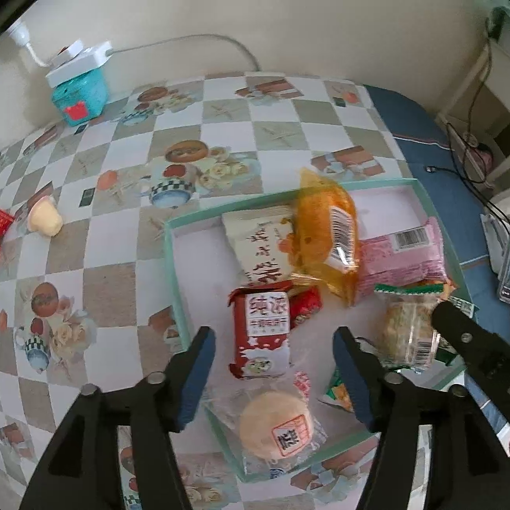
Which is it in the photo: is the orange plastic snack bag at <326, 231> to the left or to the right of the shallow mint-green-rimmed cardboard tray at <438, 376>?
left
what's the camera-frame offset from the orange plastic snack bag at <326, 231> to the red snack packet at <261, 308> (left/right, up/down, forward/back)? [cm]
4.8 left; 5.6 down; 0.7 back
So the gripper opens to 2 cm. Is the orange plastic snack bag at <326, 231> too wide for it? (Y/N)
Y.
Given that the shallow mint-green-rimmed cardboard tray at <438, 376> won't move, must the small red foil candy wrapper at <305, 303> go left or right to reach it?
right
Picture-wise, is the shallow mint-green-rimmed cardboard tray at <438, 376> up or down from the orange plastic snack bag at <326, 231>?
down
